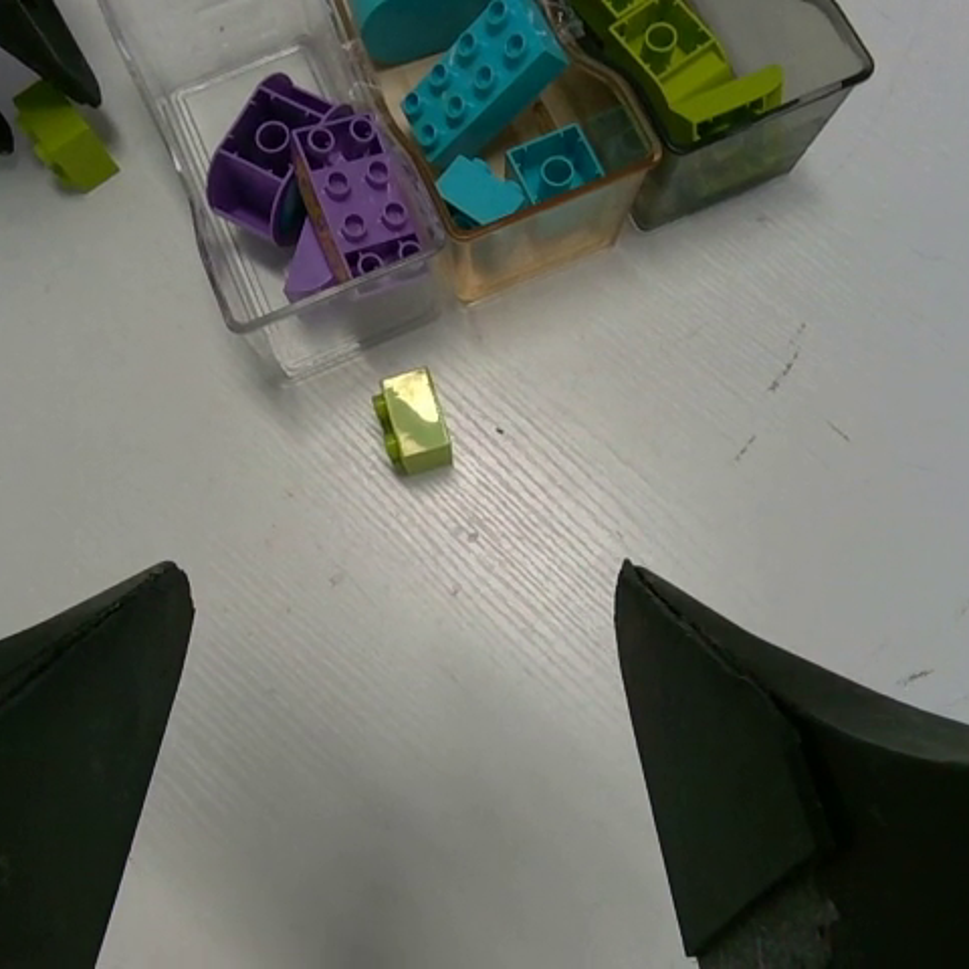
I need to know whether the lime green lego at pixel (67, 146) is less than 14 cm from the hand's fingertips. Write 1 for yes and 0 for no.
0
